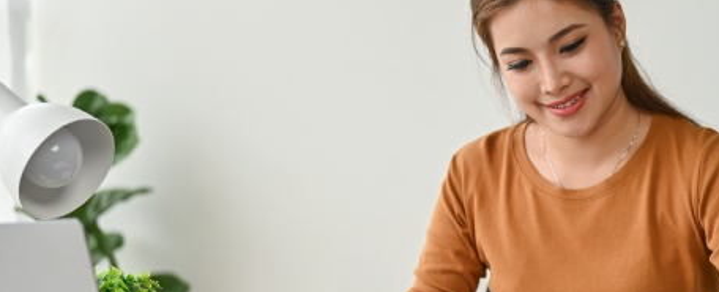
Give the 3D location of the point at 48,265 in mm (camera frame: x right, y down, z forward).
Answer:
(-325, 125, 1336)

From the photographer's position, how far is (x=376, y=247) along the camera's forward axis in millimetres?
3619

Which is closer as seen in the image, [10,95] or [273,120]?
[10,95]

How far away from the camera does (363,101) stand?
3.64m

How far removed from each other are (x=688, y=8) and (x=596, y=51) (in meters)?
1.55

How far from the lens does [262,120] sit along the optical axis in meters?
3.77

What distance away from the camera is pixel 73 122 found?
5.24 ft

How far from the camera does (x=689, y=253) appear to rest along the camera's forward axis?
187 cm

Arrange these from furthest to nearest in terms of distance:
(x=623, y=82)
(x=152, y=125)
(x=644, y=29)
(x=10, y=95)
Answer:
(x=152, y=125)
(x=644, y=29)
(x=623, y=82)
(x=10, y=95)

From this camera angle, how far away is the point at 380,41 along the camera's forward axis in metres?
3.63

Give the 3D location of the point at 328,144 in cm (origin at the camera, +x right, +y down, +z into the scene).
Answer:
(-9, 0, 369)

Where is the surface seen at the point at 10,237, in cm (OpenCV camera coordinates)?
(-37, 10, 137)

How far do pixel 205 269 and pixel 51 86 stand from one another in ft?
2.52

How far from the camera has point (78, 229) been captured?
1308 millimetres

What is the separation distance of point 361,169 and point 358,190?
6cm

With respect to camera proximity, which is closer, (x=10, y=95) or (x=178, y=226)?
(x=10, y=95)

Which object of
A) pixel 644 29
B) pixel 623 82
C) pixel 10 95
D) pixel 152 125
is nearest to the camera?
pixel 10 95

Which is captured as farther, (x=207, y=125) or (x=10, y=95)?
(x=207, y=125)

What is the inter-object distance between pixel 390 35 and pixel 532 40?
185cm

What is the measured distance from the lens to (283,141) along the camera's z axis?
3.74 meters

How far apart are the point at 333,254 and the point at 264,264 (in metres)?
0.22

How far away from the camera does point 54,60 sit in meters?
4.00

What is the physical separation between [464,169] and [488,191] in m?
0.06
